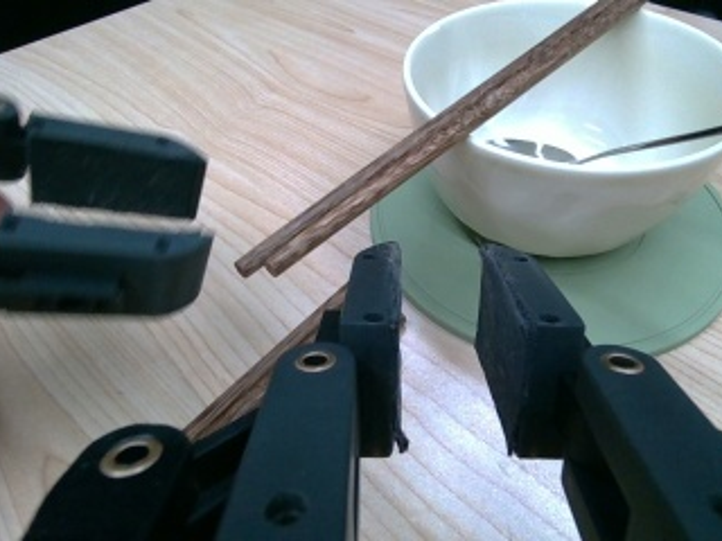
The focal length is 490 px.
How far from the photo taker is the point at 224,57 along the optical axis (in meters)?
0.344

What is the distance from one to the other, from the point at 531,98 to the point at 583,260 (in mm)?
87

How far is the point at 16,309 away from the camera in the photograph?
0.340ft

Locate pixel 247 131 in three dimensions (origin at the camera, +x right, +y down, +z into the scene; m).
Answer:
(-0.064, -0.078, 0.282)

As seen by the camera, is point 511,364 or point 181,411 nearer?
point 511,364

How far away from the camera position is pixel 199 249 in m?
0.112

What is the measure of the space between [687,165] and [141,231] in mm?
142

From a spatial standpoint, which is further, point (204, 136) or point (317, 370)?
point (204, 136)

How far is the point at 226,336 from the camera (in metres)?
0.192

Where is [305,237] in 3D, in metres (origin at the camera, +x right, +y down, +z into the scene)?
(-0.013, -0.008, 0.118)

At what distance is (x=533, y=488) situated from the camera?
144 millimetres

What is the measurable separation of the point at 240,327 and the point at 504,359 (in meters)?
0.133

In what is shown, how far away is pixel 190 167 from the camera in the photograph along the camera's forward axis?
132mm

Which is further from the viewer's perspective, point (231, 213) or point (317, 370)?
point (231, 213)

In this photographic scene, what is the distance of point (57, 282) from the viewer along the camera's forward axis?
10.4 cm

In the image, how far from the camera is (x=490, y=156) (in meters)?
0.141

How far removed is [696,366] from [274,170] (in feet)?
0.677
